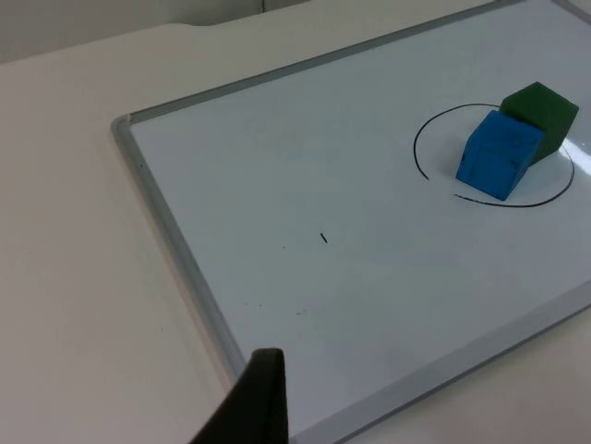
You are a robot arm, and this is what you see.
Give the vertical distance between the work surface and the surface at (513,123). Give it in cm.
Roughly 5.7 cm
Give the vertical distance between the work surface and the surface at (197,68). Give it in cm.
Roughly 0.0 cm
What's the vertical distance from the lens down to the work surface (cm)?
Roughly 37.9 cm
